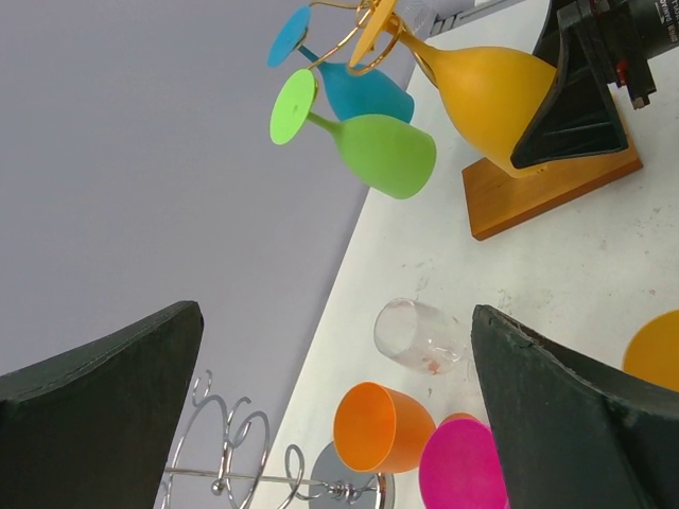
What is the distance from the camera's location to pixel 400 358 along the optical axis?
0.430 m

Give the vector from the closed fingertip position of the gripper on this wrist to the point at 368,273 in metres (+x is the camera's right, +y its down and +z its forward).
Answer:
(0.052, 0.013, 0.632)

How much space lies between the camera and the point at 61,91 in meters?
0.564

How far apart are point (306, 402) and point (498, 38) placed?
2.277 ft

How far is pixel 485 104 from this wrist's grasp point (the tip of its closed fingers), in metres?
0.269

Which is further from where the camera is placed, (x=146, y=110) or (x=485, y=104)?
(x=146, y=110)

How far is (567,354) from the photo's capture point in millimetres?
97

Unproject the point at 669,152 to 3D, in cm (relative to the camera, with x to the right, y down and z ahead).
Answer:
(35.8, -11.1, 48.4)

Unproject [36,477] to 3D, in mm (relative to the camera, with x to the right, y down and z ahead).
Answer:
(-48, 36, 73)

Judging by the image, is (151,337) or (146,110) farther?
(146,110)

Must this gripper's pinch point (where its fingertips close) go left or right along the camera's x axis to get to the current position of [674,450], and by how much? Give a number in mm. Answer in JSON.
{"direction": "right", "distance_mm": 42}

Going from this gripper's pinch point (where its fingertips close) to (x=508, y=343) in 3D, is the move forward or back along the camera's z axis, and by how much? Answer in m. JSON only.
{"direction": "back", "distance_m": 0.037}

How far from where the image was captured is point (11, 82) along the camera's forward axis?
0.533 m

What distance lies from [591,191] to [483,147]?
0.234 metres

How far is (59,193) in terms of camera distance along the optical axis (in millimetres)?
572

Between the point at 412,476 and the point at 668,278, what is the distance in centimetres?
36.6

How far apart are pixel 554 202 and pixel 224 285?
0.484m

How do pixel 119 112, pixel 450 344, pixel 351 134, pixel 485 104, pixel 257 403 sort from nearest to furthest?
pixel 485 104, pixel 450 344, pixel 351 134, pixel 119 112, pixel 257 403

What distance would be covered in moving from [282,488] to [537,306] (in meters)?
0.484

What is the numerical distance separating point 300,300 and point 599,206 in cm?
48.8

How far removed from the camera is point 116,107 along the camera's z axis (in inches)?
23.79

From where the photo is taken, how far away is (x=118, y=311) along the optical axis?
24.61 inches

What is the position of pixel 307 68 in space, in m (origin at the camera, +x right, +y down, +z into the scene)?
(-0.030, -0.177, 0.440)

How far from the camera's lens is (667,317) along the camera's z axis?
0.932 ft

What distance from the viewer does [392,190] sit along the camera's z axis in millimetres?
519

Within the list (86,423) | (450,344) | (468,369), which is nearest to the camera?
(86,423)

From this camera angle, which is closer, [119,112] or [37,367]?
[37,367]
